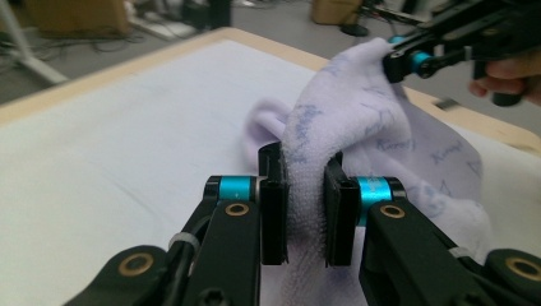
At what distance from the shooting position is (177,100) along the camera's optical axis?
0.348 meters

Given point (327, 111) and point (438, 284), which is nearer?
point (438, 284)

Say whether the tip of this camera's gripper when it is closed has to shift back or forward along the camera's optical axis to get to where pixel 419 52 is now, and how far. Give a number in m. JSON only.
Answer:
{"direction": "forward", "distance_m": 0.088}

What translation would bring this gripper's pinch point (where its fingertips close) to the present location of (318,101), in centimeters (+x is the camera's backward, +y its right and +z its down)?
(0.0, 0.9, -2.7)

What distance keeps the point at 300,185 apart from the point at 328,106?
40mm

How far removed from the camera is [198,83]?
1.257ft

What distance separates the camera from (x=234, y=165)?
27.3 centimetres

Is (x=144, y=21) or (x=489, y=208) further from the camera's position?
(x=144, y=21)

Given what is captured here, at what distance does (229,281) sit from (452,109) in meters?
0.491

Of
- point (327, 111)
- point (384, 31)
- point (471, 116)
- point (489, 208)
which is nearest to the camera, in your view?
point (327, 111)

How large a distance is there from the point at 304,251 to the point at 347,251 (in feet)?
0.058

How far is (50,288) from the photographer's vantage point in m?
0.176

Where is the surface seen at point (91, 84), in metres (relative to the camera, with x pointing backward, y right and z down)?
(-0.386, -0.251, -0.094)

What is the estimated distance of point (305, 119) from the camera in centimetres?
10.1

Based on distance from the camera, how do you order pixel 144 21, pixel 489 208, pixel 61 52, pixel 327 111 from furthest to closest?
pixel 144 21 > pixel 61 52 > pixel 489 208 > pixel 327 111

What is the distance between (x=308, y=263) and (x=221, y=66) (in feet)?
1.267

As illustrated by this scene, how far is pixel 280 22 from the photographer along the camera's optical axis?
8.427ft

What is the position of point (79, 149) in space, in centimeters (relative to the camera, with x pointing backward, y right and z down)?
(-26.8, -18.6, -0.2)

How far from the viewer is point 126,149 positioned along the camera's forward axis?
275 mm

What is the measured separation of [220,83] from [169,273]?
14.18 inches

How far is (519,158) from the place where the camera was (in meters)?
0.329

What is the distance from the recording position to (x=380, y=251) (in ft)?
0.203

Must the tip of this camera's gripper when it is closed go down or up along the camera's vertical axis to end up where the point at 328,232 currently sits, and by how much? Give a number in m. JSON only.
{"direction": "down", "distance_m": 0.018}

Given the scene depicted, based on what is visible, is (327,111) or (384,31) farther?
(384,31)

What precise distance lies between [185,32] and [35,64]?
0.970 m

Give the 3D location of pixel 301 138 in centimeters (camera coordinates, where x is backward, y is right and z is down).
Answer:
(-9.4, 1.1, -0.5)

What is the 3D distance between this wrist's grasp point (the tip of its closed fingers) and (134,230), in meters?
0.161
